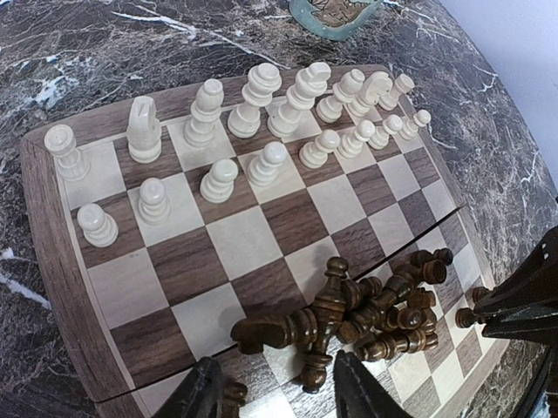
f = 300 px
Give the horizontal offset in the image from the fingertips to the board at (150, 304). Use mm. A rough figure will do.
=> left by 57
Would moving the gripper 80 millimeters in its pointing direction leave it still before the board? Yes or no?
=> no
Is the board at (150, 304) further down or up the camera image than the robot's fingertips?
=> up
